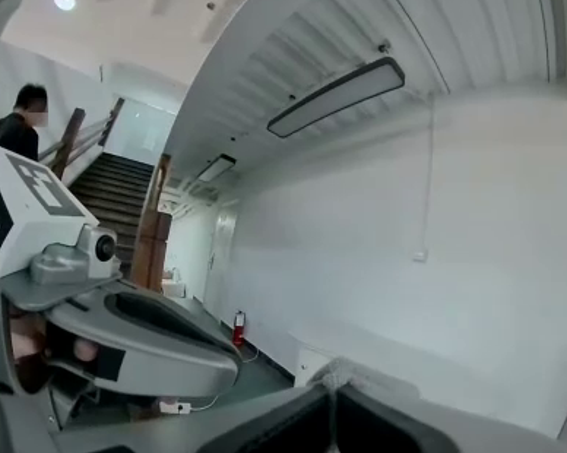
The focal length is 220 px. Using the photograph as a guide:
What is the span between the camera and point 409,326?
1129 millimetres

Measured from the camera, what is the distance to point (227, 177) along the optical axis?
4233mm

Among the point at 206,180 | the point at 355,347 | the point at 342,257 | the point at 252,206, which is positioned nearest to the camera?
the point at 355,347

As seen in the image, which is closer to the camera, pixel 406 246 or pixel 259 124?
pixel 406 246

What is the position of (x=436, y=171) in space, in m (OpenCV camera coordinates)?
(1.014, -0.424, 1.304)

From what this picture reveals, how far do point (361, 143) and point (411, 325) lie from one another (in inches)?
63.98

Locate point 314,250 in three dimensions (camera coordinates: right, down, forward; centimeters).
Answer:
(29.0, 22.2, 204.9)

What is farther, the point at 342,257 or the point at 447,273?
the point at 342,257

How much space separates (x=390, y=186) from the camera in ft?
5.165

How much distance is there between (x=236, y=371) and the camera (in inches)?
4.19

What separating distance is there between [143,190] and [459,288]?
5.481 metres

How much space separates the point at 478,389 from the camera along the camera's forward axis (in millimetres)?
517

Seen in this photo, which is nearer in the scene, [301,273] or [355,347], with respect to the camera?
[355,347]

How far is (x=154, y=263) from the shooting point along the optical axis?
1.208 m

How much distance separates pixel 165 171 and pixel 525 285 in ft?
12.967

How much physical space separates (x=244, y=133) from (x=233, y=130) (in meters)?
0.148

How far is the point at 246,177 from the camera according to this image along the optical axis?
12.979 feet

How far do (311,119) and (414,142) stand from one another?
0.812 meters

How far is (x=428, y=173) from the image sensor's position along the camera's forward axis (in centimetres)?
134.3

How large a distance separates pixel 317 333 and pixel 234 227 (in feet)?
9.303

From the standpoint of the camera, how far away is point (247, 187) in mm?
3764

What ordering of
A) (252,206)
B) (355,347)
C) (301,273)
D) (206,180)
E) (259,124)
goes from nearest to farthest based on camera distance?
(355,347)
(301,273)
(259,124)
(252,206)
(206,180)

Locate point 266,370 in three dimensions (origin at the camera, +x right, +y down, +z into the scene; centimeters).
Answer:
(-23.5, 148.9, 203.8)
